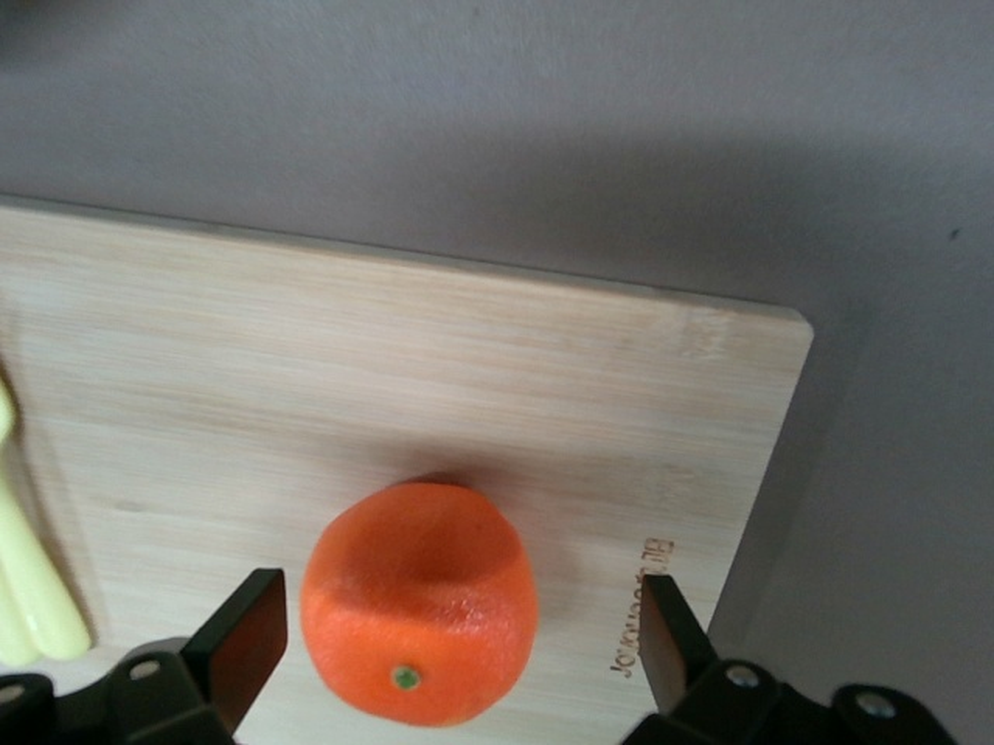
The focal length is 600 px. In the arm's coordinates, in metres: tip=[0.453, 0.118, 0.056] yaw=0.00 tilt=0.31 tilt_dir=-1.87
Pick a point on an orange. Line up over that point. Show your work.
Orange: at (420, 606)
Going straight down, the gripper lands at: (464, 602)
Offset right in the image ~ -0.013 m
Offset up in the image ~ 0.000 m
Image right, in the arm's axes = (cos(yaw), sin(yaw)) = (cos(0.00), sin(0.00)) = (1.000, 0.000)
Image up, in the arm's axes = (-sin(yaw), cos(yaw)) = (0.000, 1.000)
Move = offset right * image right + offset up * image up = -0.013 * (1.000, 0.000) + 0.000 * (0.000, 1.000) = (-0.013, 0.000) m
New position = tip + move = (0.453, 0.118) + (-0.013, 0.000) = (0.440, 0.118) m
Distance to move = sqrt((-0.013)**2 + 0.000**2) = 0.013 m
Lined up to begin with (within 0.02 m)? 0.013 < 0.02, so yes
